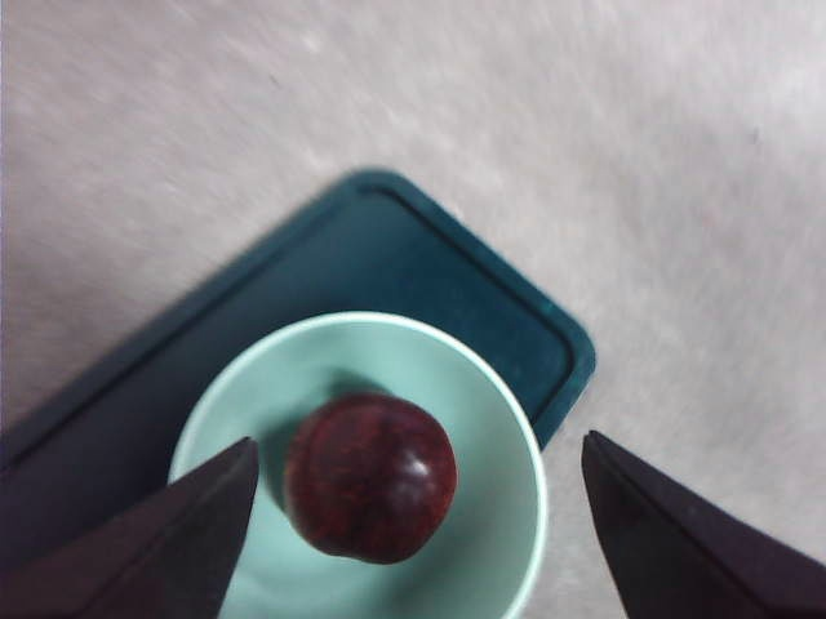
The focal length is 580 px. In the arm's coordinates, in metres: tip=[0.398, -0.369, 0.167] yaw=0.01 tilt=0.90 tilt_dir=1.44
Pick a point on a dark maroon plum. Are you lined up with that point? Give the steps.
Dark maroon plum: at (372, 476)
Going straight down, the gripper lands at: (382, 523)
Error right in the image ≈ -0.004 m
Error up in the image ≈ 0.013 m
Image right, in the arm's axes = (cos(yaw), sin(yaw)) = (cos(0.01), sin(0.01)) = (1.000, 0.010)
Image up, in the arm's axes = (-sin(yaw), cos(yaw)) = (-0.010, 1.000)
Move = error right · image right + error up · image up = -0.004 · (1.000, 0.010) + 0.013 · (-0.010, 1.000) = (-0.004, 0.013) m
Goal = tip + move = (0.398, -0.369) + (-0.004, 0.013) = (0.394, -0.356) m
Length of the move = √((-0.004)² + 0.013²) = 0.014 m
Lined up (within 0.02 m)? 0.014 < 0.02, so yes
